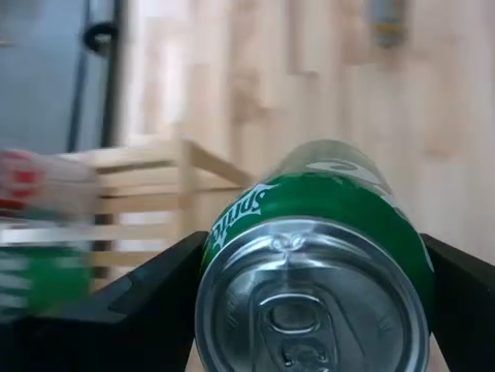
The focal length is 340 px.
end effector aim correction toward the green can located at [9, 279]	left 21.8 cm / down 9.7 cm
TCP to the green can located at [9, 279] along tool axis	11.8 cm
